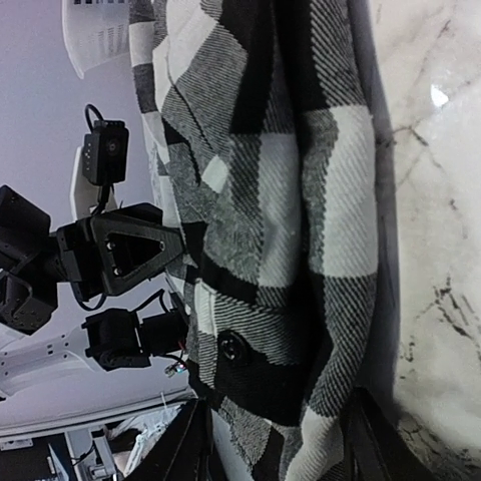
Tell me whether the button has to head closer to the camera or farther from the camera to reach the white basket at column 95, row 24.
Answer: Farther.
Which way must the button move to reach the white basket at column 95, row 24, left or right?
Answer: Left.
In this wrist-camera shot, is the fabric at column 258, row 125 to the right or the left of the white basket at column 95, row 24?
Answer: Right.
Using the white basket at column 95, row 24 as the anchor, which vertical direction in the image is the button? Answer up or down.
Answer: Down.
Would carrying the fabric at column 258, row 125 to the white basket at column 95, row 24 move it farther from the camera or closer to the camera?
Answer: Farther.
